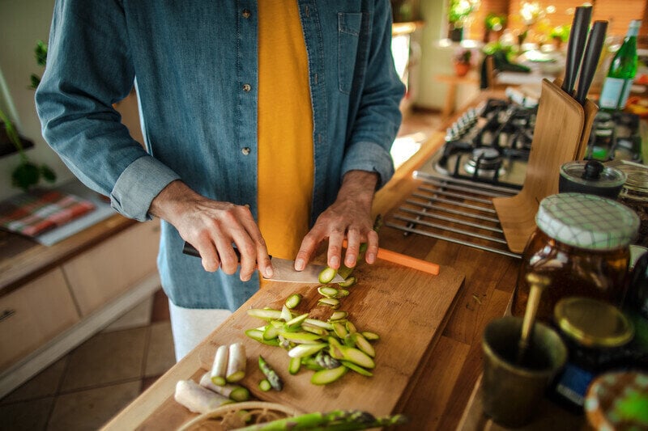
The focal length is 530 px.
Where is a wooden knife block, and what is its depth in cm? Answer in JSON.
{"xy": [546, 160], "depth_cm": 80.0}
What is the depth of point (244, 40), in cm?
75.5
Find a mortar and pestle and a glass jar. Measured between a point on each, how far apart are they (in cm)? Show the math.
Mortar and pestle: pixel (519, 362), depth ~ 48.7 cm
Glass jar: pixel (577, 251), depth ~ 53.0 cm
Difference across the image ~ 12.4 cm
Depth difference = 53.0 - 48.7 = 4.3 cm
Distance = sqrt(difference across the image**2 + depth difference**2) = sqrt(12.4**2 + 4.3**2) = 13.1 cm
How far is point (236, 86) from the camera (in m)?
0.773
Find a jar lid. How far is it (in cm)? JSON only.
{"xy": [587, 221], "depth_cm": 51.2}
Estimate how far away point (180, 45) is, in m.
0.737
